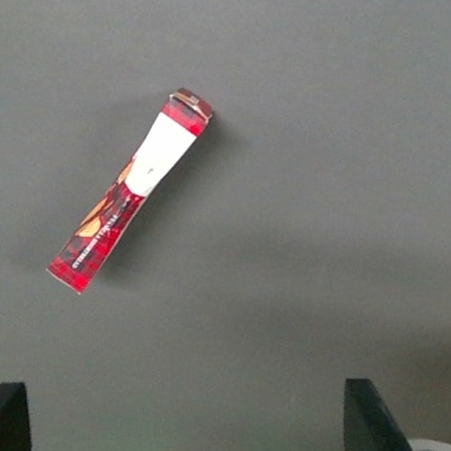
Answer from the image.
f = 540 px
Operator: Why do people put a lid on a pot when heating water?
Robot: A lid keeps heat and steam in, so the water boils sooner.
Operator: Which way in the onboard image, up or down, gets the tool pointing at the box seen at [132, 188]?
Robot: Nudge it up.
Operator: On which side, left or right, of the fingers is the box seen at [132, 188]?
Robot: Left, judging by the image.
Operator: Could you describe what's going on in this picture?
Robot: A slim red package with a white patch and pictures of food on it lies at an angle on a plain grey surface. Two dark gripper fingers poke in at the bottom edge, and soft shadows fall across the surface. Nothing is being held at the moment.
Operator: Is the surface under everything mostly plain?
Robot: Yes, plain grey.
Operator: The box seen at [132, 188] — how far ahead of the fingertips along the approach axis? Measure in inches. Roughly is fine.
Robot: About 13 inches along the axis.
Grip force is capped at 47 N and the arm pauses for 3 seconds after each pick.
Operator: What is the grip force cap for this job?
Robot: The grip force is capped at 47 N.
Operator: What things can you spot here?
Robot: A slim red package, a grey surface, two dark gripper fingers, and part of something whitish in the corner.
